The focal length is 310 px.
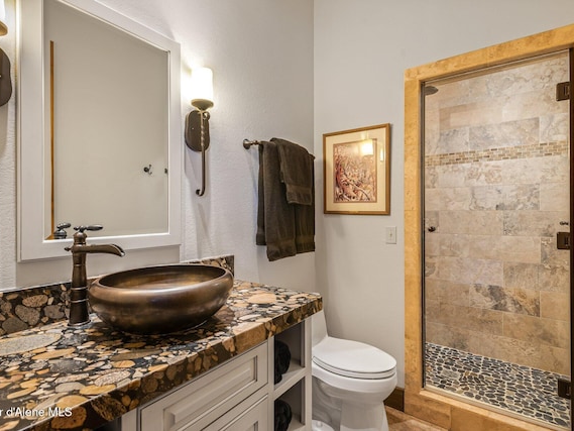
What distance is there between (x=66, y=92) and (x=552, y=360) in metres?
3.16

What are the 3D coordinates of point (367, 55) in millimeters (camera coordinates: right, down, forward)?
(528, -1049, 2020)

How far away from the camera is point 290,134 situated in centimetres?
202

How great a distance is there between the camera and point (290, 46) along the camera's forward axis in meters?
2.01

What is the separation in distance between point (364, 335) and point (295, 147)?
1311 mm

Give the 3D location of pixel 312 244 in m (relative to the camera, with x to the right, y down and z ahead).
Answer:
(0.17, 0.19, 2.06)

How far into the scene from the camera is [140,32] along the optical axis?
1.18 meters

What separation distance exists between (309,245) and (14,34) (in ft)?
5.32

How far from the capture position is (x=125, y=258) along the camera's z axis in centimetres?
114

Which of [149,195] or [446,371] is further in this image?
[446,371]

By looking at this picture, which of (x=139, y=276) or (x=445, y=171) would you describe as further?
(x=445, y=171)

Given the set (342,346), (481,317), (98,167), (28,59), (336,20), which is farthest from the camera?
(481,317)

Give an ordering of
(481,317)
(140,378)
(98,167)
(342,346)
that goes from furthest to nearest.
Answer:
(481,317)
(342,346)
(98,167)
(140,378)

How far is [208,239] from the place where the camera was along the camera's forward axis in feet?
4.81

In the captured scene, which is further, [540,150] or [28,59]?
[540,150]

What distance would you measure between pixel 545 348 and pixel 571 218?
4.40 feet

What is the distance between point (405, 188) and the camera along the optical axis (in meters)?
1.87

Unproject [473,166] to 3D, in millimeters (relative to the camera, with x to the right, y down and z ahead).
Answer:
(1587, -420, 2612)

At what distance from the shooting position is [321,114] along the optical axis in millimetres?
2229

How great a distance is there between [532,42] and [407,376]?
1.93m

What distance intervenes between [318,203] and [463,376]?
1.64 metres

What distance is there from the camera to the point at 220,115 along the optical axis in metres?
1.52

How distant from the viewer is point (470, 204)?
2.65 meters
